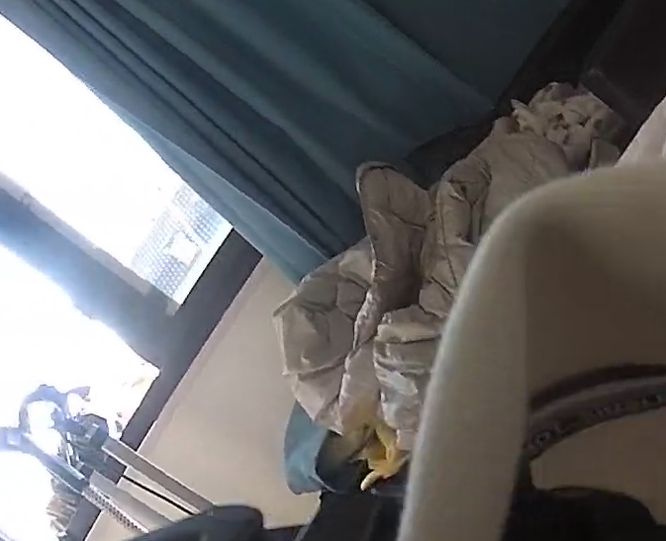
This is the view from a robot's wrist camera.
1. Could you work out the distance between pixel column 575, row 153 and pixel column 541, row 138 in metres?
0.063
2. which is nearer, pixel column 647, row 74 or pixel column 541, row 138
pixel column 647, row 74
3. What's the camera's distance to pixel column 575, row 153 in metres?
1.179
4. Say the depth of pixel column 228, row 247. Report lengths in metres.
1.774
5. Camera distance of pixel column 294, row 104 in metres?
1.619
